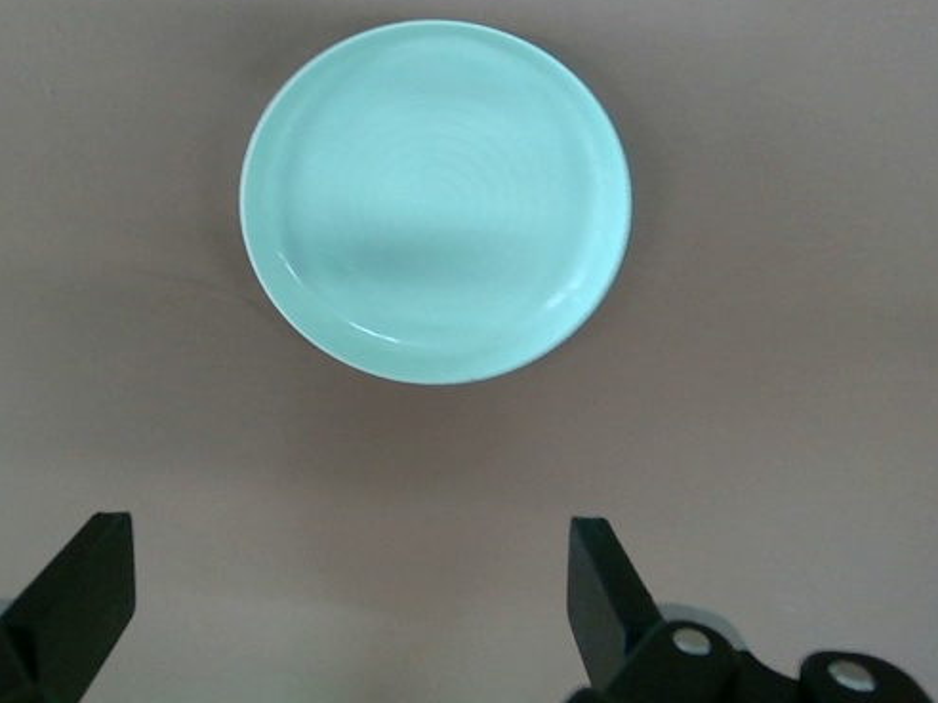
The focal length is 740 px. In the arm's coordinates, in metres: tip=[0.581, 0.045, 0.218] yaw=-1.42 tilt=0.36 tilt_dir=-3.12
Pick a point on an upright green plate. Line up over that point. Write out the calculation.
Upright green plate: pixel (435, 200)
Where the gripper would land: (399, 187)
Gap right in the image ≈ 0.018 m
Gap up in the image ≈ -0.007 m
Image right, in the arm's axes = (cos(yaw), sin(yaw)) = (cos(-1.42), sin(-1.42)) = (0.150, -0.989)
Image up, in the arm's axes = (-sin(yaw), cos(yaw)) = (0.989, 0.150)
Move = gap right · image right + gap up · image up = 0.018 · (0.150, -0.989) + (-0.007) · (0.989, 0.150) = (-0.004, -0.019) m
Goal = tip + move = (0.581, 0.045) + (-0.004, -0.019) = (0.577, 0.026) m
Length of the move = √((-0.004)² + (-0.019)²) = 0.019 m
Lined up before the move (within 0.02 m)? 0.019 < 0.02, so yes
